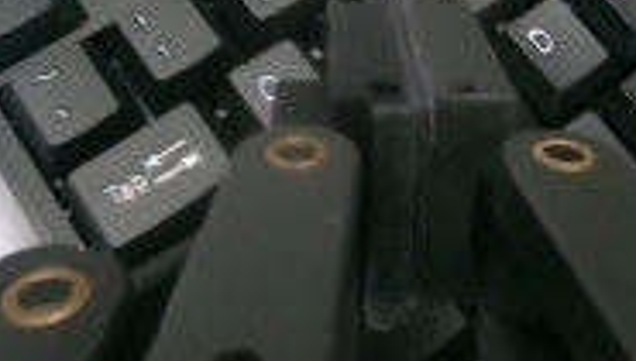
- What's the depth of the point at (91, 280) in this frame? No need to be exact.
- About 7 cm.
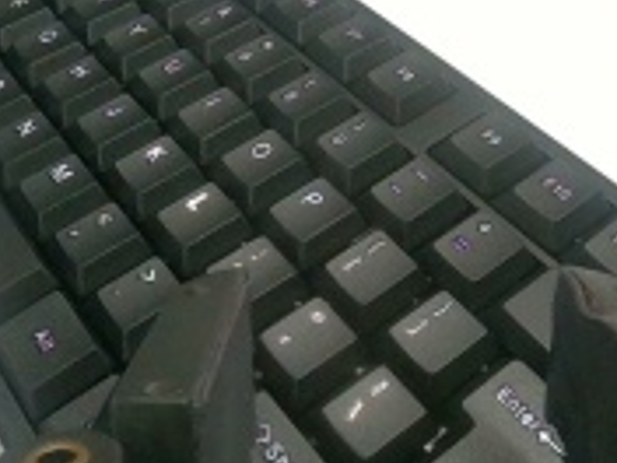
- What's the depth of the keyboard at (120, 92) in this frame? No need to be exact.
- About 19 cm.
